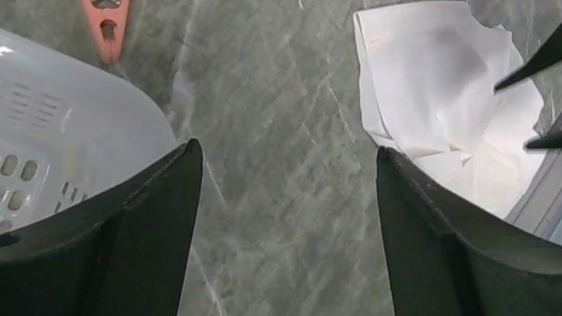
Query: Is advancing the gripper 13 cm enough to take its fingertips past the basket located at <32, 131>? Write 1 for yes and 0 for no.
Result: 1
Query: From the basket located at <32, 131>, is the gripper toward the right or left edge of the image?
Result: right
